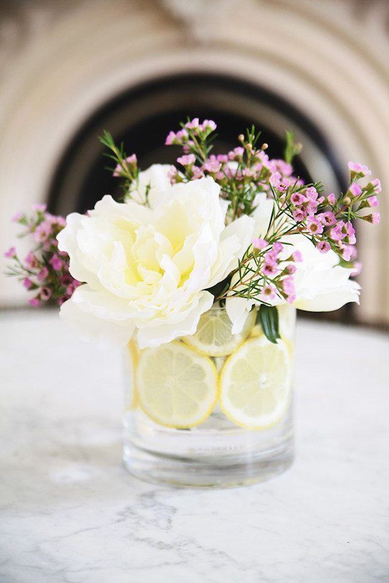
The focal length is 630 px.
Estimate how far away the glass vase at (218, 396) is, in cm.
55.1
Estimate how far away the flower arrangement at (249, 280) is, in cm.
52.0
